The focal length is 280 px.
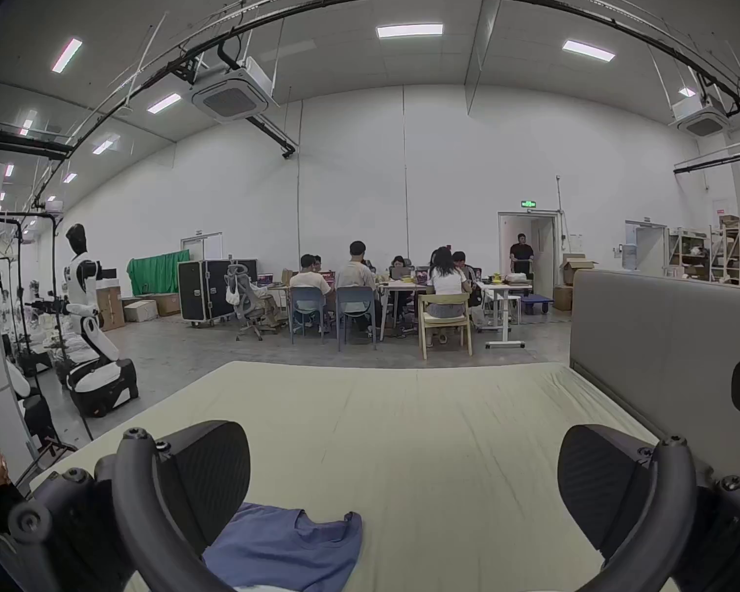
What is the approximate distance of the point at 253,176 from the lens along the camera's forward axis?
6.437m

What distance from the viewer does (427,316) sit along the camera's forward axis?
9.958ft

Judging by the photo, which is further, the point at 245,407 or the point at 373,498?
the point at 245,407

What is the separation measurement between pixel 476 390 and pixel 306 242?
19.231 ft

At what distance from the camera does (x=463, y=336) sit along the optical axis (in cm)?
328.9

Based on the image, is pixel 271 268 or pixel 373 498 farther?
pixel 271 268

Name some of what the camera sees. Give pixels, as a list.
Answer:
- blue short-sleeved shirt (287, 550)

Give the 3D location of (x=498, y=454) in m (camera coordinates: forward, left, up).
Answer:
(0.672, -0.363, -0.471)

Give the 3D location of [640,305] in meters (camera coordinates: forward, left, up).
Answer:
(0.641, -0.915, -0.037)

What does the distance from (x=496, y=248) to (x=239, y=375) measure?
564.8 cm

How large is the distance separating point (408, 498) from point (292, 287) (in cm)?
338.5

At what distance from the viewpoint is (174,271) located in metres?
6.759

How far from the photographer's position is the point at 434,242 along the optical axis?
19.175 ft

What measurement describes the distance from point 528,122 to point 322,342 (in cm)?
657.6

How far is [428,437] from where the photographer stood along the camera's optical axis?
2.696 ft

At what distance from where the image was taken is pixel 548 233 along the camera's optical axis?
5603 mm

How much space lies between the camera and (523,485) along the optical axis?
0.525 m
